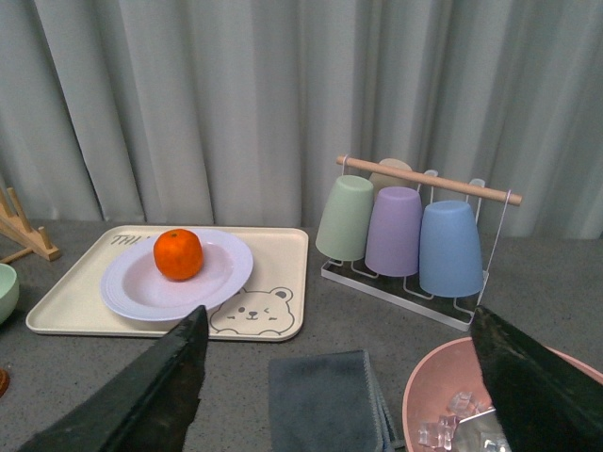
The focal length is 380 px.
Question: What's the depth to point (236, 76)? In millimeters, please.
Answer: 600 mm.

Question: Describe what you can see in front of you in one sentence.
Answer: A dark grey surface in front of a pale curtain holds a cream tray with a plate and an orange fruit, a rack of pastel cups, a folded dark cloth and a pink bowl with clear pieces in it.

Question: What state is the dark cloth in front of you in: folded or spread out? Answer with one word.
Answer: Folded

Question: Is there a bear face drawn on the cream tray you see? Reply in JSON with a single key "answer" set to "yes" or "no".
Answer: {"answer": "yes"}

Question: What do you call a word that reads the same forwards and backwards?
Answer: A word that reads the same in both directions is called a palindrome.

